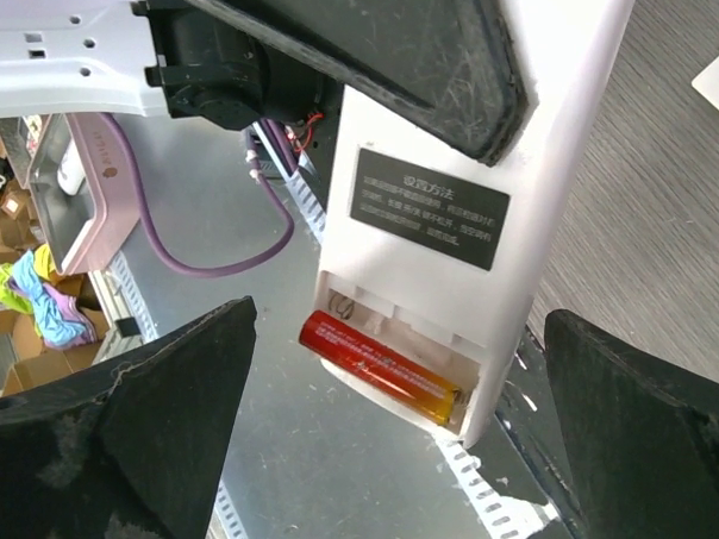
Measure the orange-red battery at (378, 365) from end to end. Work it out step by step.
Actual span ~ 4.4 cm
Endpoints: (305, 322), (452, 408)
Span in pixels = sqrt((452 - 305)**2 + (408 - 322)**2) = 170 px
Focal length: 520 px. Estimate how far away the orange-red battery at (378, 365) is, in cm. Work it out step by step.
Depth = focal length * actual span / span in pixels = 520 * 4.4 / 170 = 13.5 cm
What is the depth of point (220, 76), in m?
0.346
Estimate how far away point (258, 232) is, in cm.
53.3
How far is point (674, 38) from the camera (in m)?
0.289
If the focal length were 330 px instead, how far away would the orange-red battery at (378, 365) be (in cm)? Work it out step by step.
Depth = focal length * actual span / span in pixels = 330 * 4.4 / 170 = 8.5 cm
